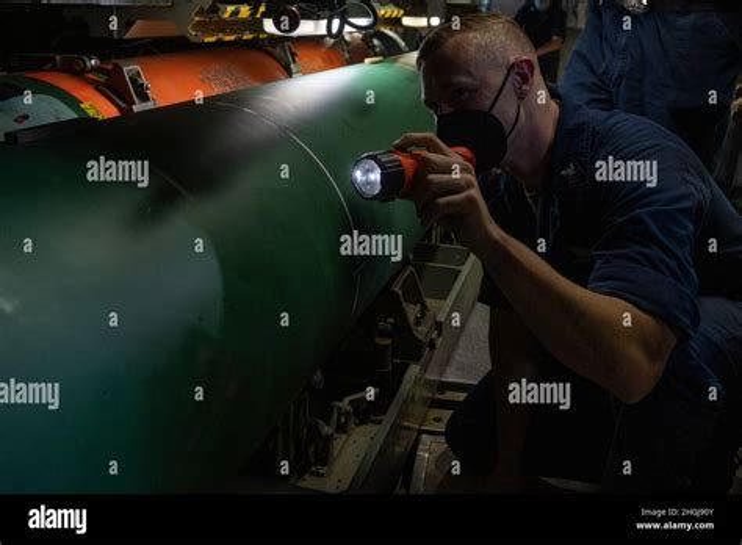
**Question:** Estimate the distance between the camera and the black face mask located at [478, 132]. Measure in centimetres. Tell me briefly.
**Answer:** Roughly 149 cm from the viewpoint.

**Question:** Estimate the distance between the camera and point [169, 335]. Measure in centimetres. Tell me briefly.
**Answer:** Roughly 113 cm from the viewpoint.

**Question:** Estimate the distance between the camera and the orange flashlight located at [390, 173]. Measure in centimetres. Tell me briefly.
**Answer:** Roughly 124 cm from the viewpoint.

